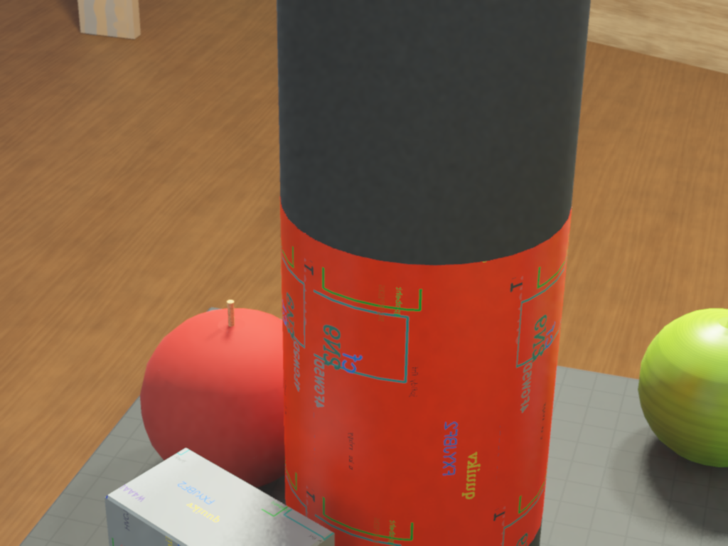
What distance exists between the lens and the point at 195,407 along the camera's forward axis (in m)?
0.51

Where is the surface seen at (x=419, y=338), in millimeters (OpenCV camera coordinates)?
(16, 19, 395)

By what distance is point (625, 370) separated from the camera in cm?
201.2

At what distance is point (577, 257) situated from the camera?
231.5 cm

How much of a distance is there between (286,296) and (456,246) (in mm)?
66

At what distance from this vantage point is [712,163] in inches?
104.41

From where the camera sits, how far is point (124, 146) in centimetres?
269.1

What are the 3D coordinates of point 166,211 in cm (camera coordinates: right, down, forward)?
(-34.7, -10.8, 244.5)

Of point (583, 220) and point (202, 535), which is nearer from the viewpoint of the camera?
point (202, 535)

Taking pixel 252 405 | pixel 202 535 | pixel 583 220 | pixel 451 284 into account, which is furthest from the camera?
pixel 583 220

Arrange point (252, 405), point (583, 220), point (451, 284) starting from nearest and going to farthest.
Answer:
point (451, 284) → point (252, 405) → point (583, 220)

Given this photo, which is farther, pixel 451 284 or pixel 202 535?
pixel 202 535

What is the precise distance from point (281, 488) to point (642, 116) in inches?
95.22

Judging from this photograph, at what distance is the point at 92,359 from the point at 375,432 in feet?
5.44

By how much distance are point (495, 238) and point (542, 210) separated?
1.7 centimetres

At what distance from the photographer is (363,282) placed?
1.282 ft

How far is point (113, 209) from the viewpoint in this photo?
2.45 metres

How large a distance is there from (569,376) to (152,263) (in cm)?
171.6

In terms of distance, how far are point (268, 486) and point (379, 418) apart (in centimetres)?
14.9

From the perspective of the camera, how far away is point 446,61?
0.35 metres

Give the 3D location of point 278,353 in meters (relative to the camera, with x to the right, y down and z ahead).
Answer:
(-0.032, 0.030, 0.518)

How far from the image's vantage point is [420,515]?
0.42 metres

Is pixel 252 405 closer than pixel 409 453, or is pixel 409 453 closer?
pixel 409 453
